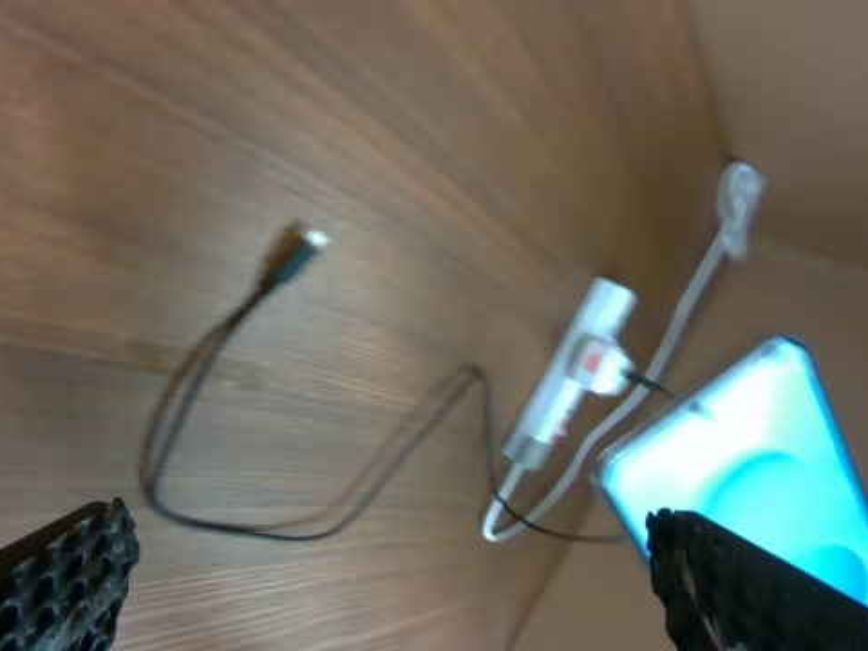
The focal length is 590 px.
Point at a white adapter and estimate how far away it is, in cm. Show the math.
Pixel: (590, 362)
Endpoints: (535, 468), (632, 291)
Size in the image = sqrt((632 - 535)^2 + (468 - 291)^2) = 202 px
Actual size ≈ 20.6 cm
Distance from the camera = focal length * actual size / size in the image = 590 * 20.6 / 202 = 60.2 cm
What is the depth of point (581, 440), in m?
0.744
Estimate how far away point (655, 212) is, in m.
0.610
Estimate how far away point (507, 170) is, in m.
0.397
